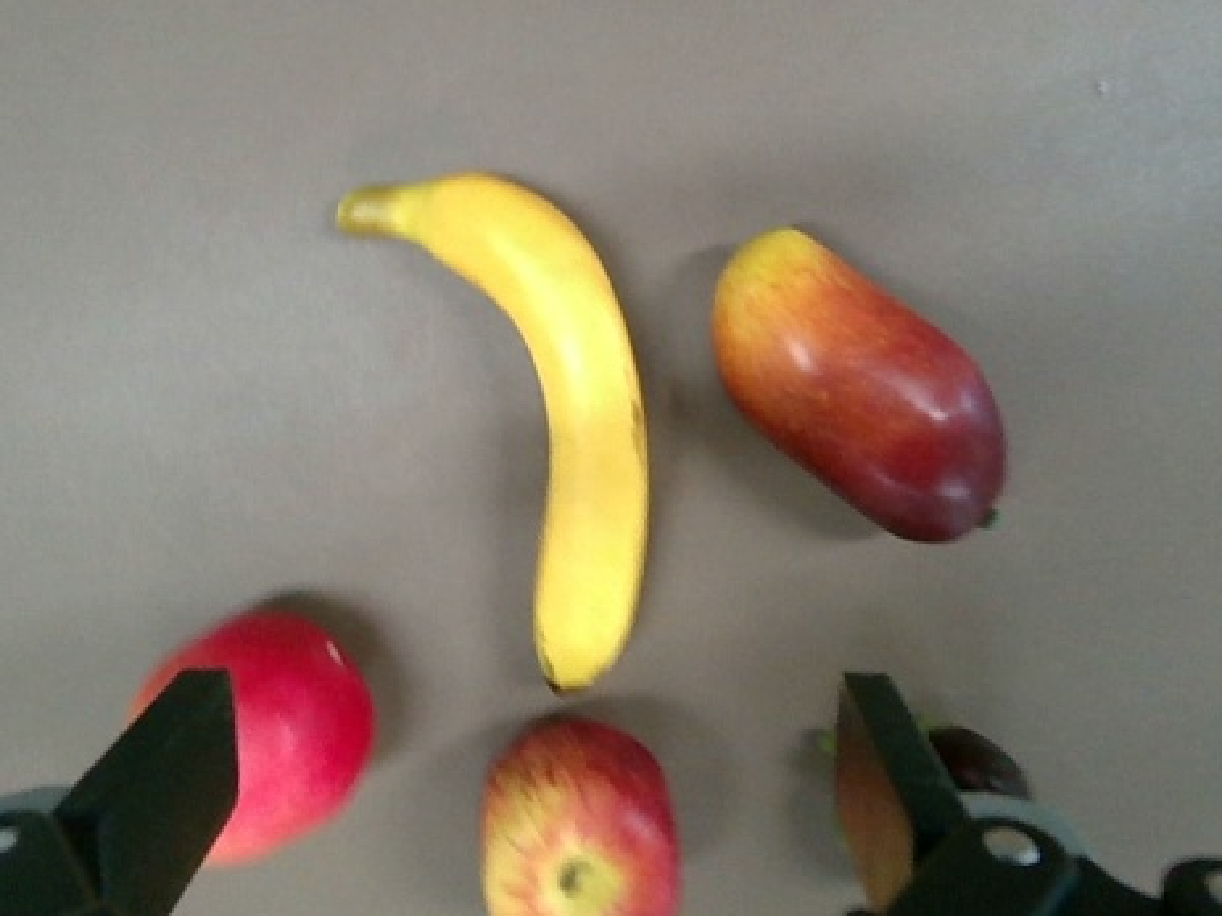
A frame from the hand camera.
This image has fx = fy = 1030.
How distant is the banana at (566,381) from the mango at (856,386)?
I'd say 3.7 inches.
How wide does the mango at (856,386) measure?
Something like 2.5 inches.
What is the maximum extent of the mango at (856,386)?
Looks like 4.6 inches.
